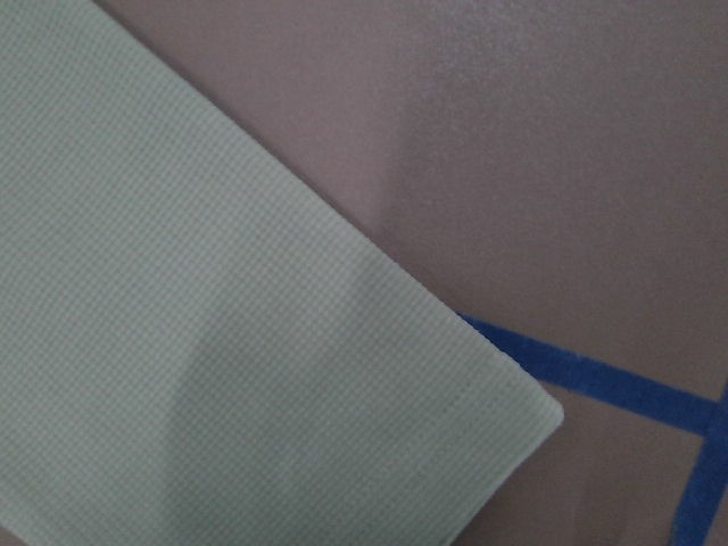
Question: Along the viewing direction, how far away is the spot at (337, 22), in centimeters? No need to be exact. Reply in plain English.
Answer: From the lens, the spot at (337, 22) is about 14cm away.

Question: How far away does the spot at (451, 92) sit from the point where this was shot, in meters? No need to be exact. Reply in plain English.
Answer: In this image, the depth of the spot at (451, 92) is roughly 0.14m.

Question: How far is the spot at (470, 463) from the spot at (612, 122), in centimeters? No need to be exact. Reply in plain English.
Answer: The distance separating the spot at (470, 463) and the spot at (612, 122) is roughly 10cm.

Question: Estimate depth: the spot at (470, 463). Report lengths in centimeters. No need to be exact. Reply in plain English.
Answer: The camera is separated from the spot at (470, 463) by 14cm.

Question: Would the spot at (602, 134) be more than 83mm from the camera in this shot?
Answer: yes

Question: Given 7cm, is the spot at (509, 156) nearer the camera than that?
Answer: no

